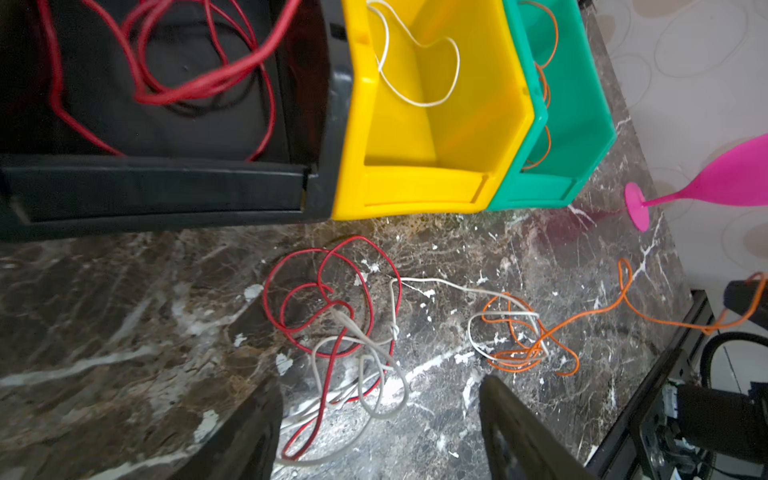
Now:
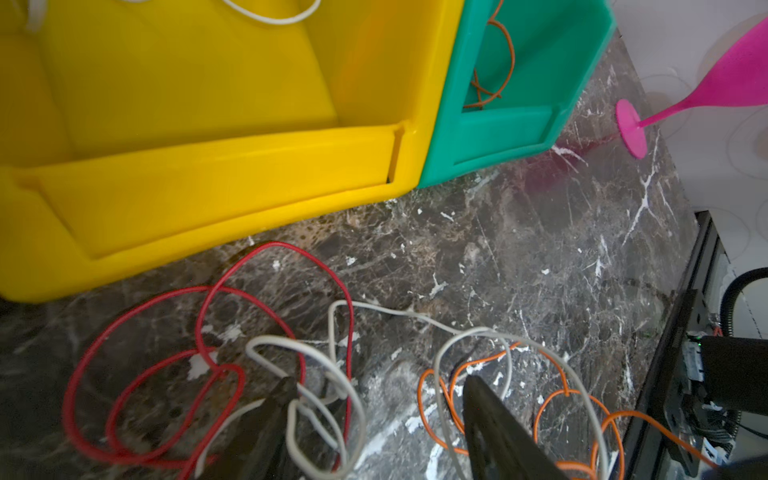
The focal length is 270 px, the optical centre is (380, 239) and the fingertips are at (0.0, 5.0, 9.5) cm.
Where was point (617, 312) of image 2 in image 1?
[609, 343]
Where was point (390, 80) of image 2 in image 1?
[483, 149]
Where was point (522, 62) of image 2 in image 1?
[555, 148]
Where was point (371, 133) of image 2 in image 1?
[471, 175]
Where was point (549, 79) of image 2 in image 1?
[570, 161]
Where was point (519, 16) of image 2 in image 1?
[557, 120]
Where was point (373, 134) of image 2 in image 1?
[471, 175]
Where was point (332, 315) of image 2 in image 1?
[422, 275]
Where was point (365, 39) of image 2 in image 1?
[470, 126]
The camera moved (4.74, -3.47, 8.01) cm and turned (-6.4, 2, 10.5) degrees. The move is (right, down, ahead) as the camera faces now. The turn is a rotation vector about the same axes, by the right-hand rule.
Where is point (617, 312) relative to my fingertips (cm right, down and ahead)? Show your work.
In image 1: (609, 343)
Lens distortion: small, but non-square pixels can throw off triangulation
Depth by eye ~ 24.6 cm
Right of the camera ~ 21.7 cm
Down from the camera ~ 6.2 cm
Offset = (right, down, depth) - fingertips = (21.7, 6.2, 24.6) - (0.0, 5.0, 9.5) = (21.7, 1.2, 15.1) cm
Would the fingertips close on that exact spot? no
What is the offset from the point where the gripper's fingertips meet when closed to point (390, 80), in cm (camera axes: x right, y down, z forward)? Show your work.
In image 1: (483, 149)
Lens distortion: small
With the camera's turn undone = (483, 149) rotated by (6.4, -2, -10.5) degrees = (456, 98)
Shift in x = 456 - 390 = 66 px
Pixels from centre = 456 - 380 = 76 px
Depth = (focal length * move right - pixels from centre * move ahead) / shift = (270 * 4.74 - 76 * 8.01) / 66 = (1279.8 - 608.76) / 66 = 671.04 / 66 = 10.2 cm
Right of the camera ~ 0.4 cm
Down from the camera ~ -5.7 cm
Offset = (right, down, depth) - fingertips = (0.4, -5.7, 10.2) - (0.0, 5.0, 9.5) = (0.4, -10.7, 0.7) cm
Would the fingertips close on that exact spot? no
